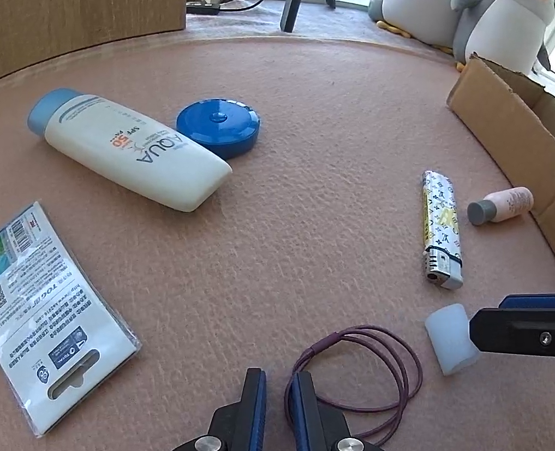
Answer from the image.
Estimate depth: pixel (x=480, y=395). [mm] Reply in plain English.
The range from the camera to pixel (x=480, y=395) is 126 millimetres.
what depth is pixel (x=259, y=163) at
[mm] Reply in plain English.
Looking through the camera, pixel (x=259, y=163) is about 191 millimetres away.
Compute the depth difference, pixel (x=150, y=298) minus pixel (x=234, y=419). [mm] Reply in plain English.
From the camera, pixel (x=150, y=298) is more distant than pixel (x=234, y=419) by 46 millimetres.
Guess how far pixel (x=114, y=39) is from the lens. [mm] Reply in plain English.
The z-distance from the camera to pixel (x=114, y=39) is 291 millimetres.
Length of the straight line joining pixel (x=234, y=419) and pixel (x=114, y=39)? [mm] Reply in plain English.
Measured in 3D, the distance from pixel (x=234, y=419) to pixel (x=114, y=39) is 370 millimetres.
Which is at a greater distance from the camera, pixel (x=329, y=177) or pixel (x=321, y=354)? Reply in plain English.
Comparing pixel (x=329, y=177) with pixel (x=321, y=354), the object at greater depth is pixel (x=329, y=177).
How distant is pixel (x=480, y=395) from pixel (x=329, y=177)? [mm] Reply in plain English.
The vector from pixel (x=329, y=177) to pixel (x=480, y=395) has a length of 144 millimetres.
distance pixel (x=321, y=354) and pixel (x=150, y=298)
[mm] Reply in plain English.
The straight-line distance between pixel (x=321, y=354) and pixel (x=150, y=298) is 75 millimetres.
